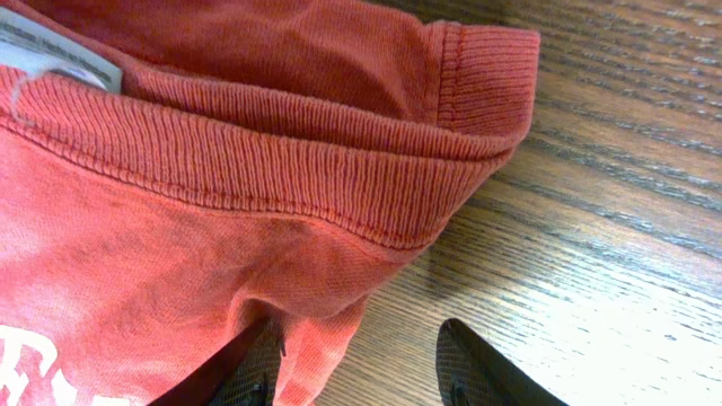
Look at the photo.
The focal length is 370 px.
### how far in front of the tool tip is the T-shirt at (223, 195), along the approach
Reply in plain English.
The forward offset of the T-shirt from the gripper's fingertips along the gripper's axis is 1.3 cm.

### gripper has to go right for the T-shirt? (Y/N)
N

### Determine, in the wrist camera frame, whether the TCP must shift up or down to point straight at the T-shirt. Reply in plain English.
The gripper, to aim squarely at the T-shirt, must move in the image up.

